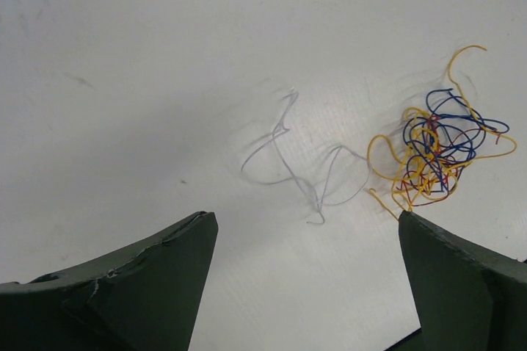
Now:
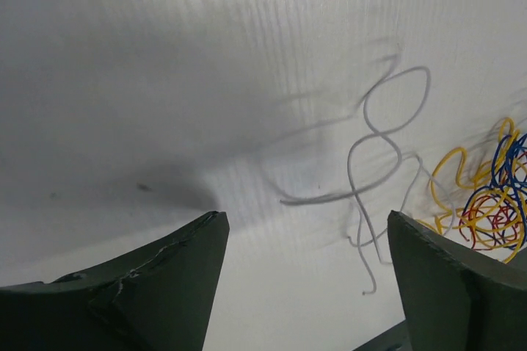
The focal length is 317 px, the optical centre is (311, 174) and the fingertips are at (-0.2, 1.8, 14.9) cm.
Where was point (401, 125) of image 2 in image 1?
[318, 128]
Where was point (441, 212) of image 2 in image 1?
[392, 183]
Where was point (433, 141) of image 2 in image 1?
[351, 134]
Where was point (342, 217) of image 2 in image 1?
[307, 195]
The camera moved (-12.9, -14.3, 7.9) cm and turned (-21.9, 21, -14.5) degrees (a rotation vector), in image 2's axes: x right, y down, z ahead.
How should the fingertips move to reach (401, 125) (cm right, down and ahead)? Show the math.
Match in image 1: (318, 128)
Lens distortion: small
With the camera's turn undone = (318, 128) rotated by (21.9, -21, 14.5) degrees = (221, -30)
Parallax in x = 221 - 401 = -180 px
Pixels from centre = 221 - 311 = -90 px
Depth = (focal length * move right - pixels from centre * move ahead) / parallax = (317 * (-12.9) - (-90) * 7.9) / (-180) = (-4089.3 - (-711)) / (-180) = -3378.3 / (-180) = 18.8 cm
Right of the camera = (x - centre x) * depth / focal length = (401 - 311) * 18.8 / 317 = 5.3 cm
Down from the camera = (y - centre y) * depth / focal length = (125 - 174) * 18.8 / 317 = -2.9 cm
From the fingertips = (right, down, depth) - fingertips = (5.3, -2.9, 18.8) - (-0.2, 1.8, 14.9) = (5.5, -4.7, 3.9) cm
Between the fingers? no
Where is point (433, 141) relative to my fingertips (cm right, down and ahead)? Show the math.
Match in image 1: (351, 134)
Lens distortion: small
With the camera's turn undone = (351, 134) rotated by (21.9, -21, 14.5) degrees = (258, -7)
Parallax in x = 258 - 433 = -175 px
Pixels from centre = 258 - 311 = -53 px
Depth = (focal length * move right - pixels from centre * move ahead) / parallax = (317 * (-12.9) - (-53) * 7.9) / (-175) = (-4089.3 - (-418.7)) / (-175) = -3670.6 / (-175) = 21.0 cm
Right of the camera = (x - centre x) * depth / focal length = (433 - 311) * 21.0 / 317 = 8.1 cm
Down from the camera = (y - centre y) * depth / focal length = (141 - 174) * 21.0 / 317 = -2.2 cm
From the fingertips = (right, down, depth) - fingertips = (8.1, -2.2, 21.0) - (-0.2, 1.8, 14.9) = (8.3, -4.0, 6.1) cm
Between the fingers? no
